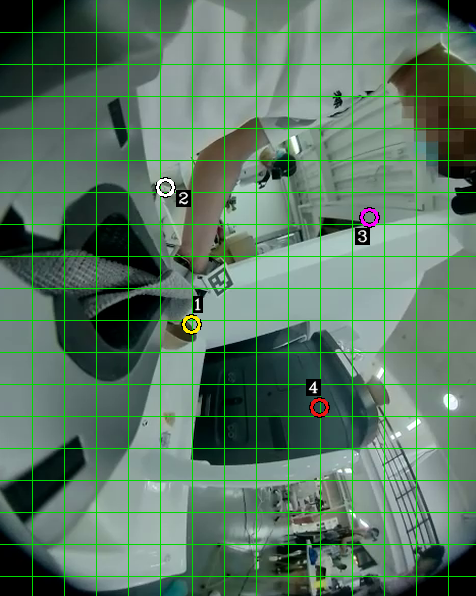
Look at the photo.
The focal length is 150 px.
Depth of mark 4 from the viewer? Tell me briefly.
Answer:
Roughly 0.431 m from the viewpoint.
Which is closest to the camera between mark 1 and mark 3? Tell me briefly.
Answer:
Mark 1 is the nearer one.
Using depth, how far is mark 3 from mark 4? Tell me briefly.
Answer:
Around 2.117 m, point to point.
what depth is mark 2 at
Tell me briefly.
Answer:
About 0.608 m.
